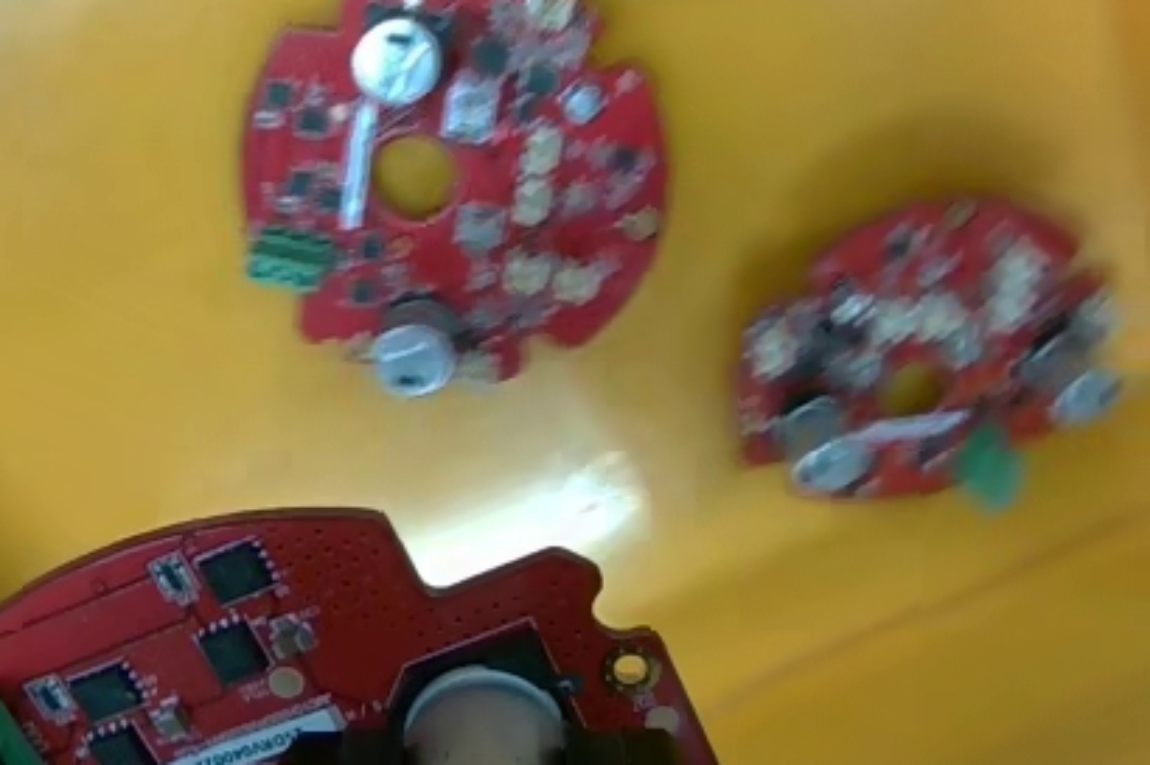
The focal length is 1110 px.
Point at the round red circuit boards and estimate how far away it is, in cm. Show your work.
Pixel: (548, 191)
Endpoints: (243, 191), (665, 151)
Apparent size = √((665 - 243)² + (191 - 151)²) = 424 px
Real size ≈ 9.0 cm
Depth = focal length × real size / apparent size = 1110 × 9.0 / 424 = 23.6 cm
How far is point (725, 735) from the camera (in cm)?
30.7
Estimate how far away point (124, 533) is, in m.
0.272
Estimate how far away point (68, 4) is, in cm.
22.1
